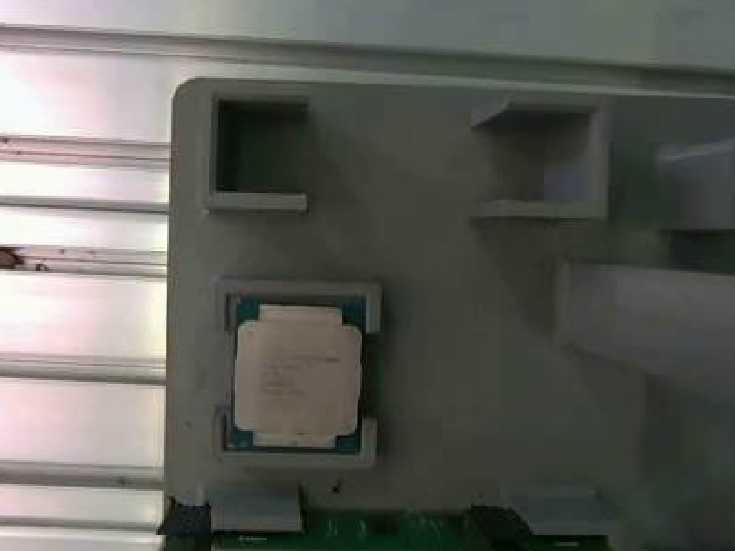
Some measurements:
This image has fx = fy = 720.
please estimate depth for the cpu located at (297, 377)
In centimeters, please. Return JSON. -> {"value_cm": 24.6}
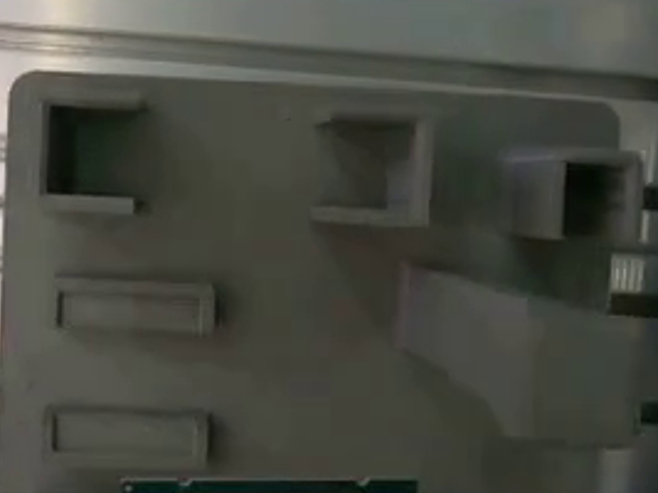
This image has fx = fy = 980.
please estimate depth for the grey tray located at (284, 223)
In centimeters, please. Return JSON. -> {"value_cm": 34.5}
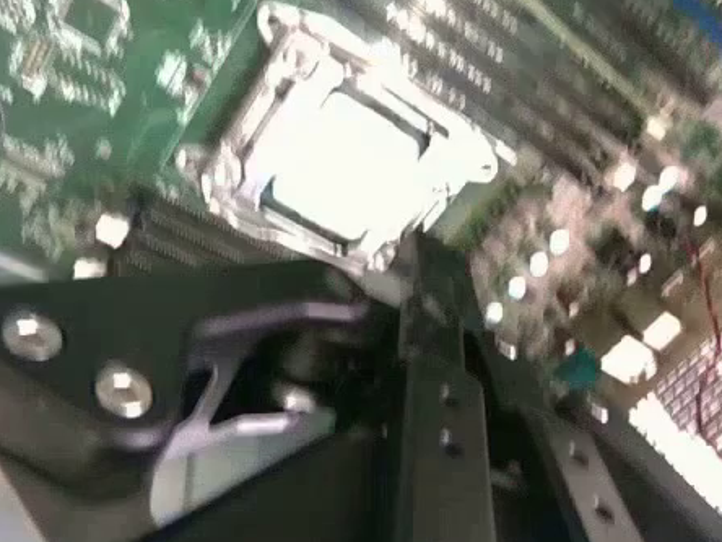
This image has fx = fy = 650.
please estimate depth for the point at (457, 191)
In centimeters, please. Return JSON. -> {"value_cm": 22.8}
